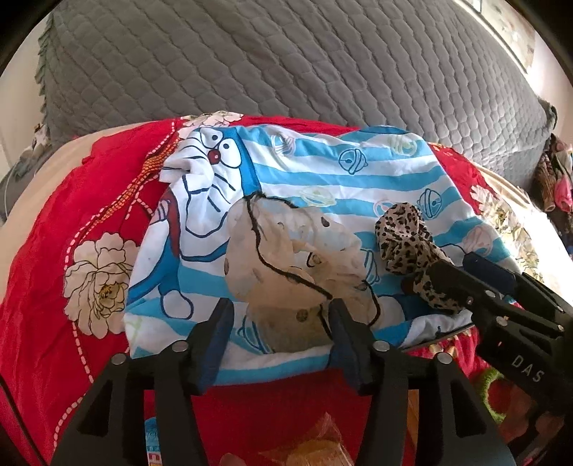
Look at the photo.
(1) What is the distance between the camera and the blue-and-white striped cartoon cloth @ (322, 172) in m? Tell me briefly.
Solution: 0.243 m from the camera.
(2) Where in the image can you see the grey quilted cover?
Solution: (251, 72)
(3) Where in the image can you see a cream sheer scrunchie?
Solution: (287, 251)
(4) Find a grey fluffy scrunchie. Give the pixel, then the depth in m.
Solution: No grey fluffy scrunchie in view, so I can't say.
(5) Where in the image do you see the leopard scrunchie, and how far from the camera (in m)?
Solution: (405, 237), 0.151 m
